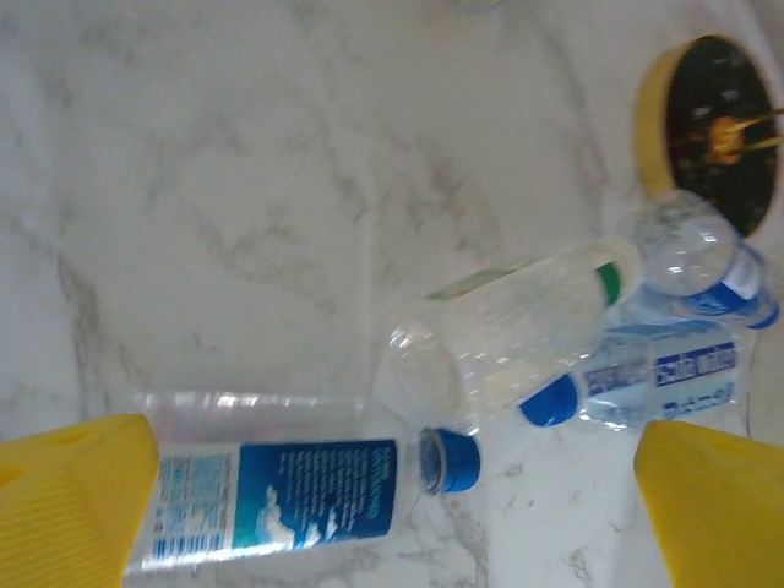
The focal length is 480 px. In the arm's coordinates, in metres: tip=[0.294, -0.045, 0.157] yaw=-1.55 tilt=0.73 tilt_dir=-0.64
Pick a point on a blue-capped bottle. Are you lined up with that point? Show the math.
Blue-capped bottle: at (229, 501)
Spot straight below the gripper: (249, 365)
Error right in the image ~ -0.017 m
Error up in the image ~ -0.040 m
Image right, in the arm's axes = (cos(yaw), sin(yaw)) = (cos(-1.55), sin(-1.55)) = (0.021, -1.000)
Image up, in the arm's axes = (-sin(yaw), cos(yaw)) = (1.000, 0.021)
Move = error right * image right + error up * image up = -0.017 * (0.021, -1.000) + (-0.040) * (1.000, 0.021) = (-0.040, 0.016) m
New position = tip + move = (0.294, -0.045) + (-0.040, 0.016) = (0.254, -0.029) m
Distance to move = sqrt((-0.040)**2 + 0.016**2) = 0.043 m
Lined up (within 0.02 m)? 0.043 >= 0.02, so no
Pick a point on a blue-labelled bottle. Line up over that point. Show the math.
Blue-labelled bottle: at (649, 373)
Spot straight below the gripper: (249, 365)
Error right in the image ~ 0.203 m
Error up in the image ~ -0.007 m
Image right, in the arm's axes = (cos(yaw), sin(yaw)) = (cos(-1.55), sin(-1.55)) = (0.021, -1.000)
Image up, in the arm's axes = (-sin(yaw), cos(yaw)) = (1.000, 0.021)
Move = error right * image right + error up * image up = 0.203 * (0.021, -1.000) + (-0.007) * (1.000, 0.021) = (-0.003, -0.203) m
New position = tip + move = (0.294, -0.045) + (-0.003, -0.203) = (0.291, -0.248) m
Distance to move = sqrt((-0.003)**2 + (-0.203)**2) = 0.203 m
Lined up before moving (within 0.02 m)? 0.203 >= 0.02, so no
